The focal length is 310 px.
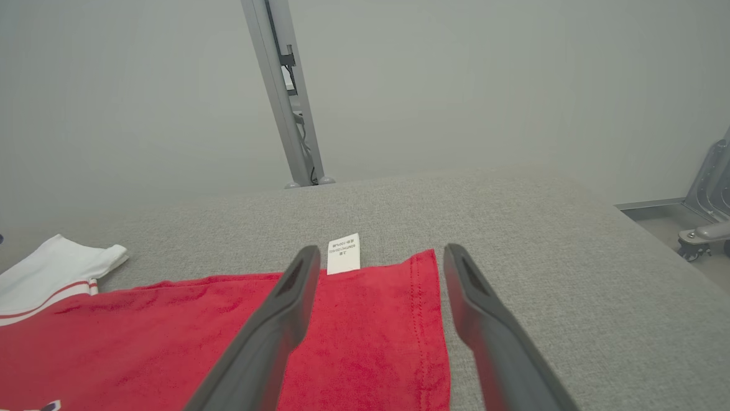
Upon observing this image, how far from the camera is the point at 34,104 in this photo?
57.9cm

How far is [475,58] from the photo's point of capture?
584 millimetres

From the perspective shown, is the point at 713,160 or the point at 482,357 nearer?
the point at 482,357

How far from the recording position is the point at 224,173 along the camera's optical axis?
2.211 feet

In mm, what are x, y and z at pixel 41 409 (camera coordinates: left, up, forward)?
(178, -111, 156)

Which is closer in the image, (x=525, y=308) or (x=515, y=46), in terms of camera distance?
(x=525, y=308)

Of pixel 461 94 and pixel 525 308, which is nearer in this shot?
pixel 525 308

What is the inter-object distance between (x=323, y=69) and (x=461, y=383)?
57.1 centimetres

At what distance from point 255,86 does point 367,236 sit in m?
0.46

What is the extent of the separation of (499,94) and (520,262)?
0.49m

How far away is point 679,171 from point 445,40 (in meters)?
0.68

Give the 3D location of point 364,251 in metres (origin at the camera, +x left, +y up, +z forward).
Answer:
(0.001, -0.038, 0.252)

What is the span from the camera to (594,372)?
0.15 metres

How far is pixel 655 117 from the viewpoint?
64.5cm

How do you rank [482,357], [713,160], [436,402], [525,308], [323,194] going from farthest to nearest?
[713,160], [323,194], [525,308], [436,402], [482,357]

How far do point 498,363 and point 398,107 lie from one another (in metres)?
0.61

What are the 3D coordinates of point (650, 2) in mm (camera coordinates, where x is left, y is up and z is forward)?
(-520, 373, 536)

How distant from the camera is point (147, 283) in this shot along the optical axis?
246mm

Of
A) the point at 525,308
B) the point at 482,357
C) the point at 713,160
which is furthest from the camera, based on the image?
the point at 713,160

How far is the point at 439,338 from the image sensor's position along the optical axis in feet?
0.53

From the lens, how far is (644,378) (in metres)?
0.15

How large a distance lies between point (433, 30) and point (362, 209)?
417 millimetres

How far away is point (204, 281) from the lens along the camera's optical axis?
23.2 cm
